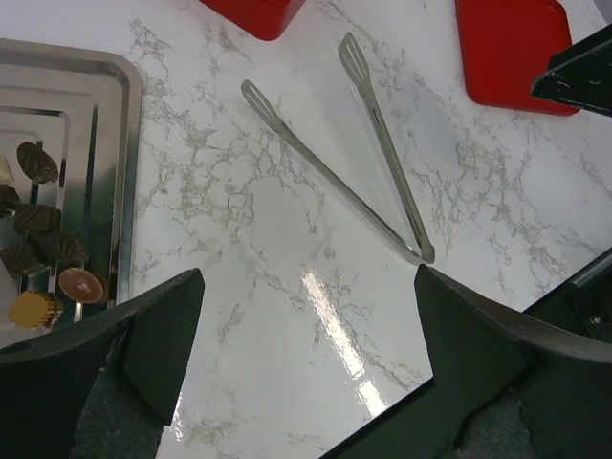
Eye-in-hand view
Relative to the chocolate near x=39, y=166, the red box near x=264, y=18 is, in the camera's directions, 19.1 cm to the right, 16.8 cm up and 6.5 cm forward.
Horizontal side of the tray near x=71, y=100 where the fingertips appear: right
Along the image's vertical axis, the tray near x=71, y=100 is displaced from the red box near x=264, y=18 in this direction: down.
